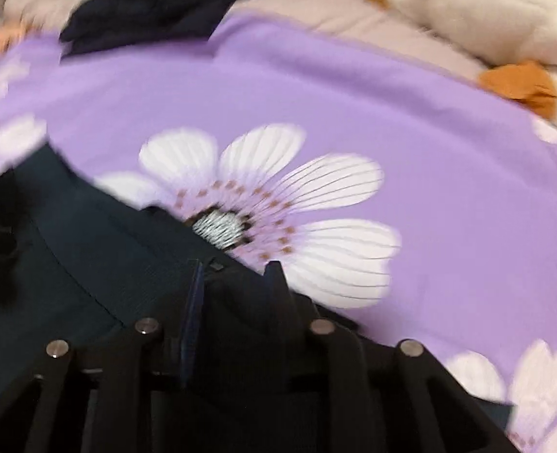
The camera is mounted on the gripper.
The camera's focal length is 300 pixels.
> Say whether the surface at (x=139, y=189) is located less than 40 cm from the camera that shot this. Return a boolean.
true
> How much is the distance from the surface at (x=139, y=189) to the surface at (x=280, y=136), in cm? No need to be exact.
It's about 13 cm.
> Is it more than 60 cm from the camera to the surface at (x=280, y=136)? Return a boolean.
false
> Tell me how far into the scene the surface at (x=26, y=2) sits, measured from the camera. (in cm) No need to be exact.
The depth is 38 cm.
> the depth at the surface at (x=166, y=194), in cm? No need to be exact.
Maybe 22 cm.
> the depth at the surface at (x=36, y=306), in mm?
Estimated at 142 mm.
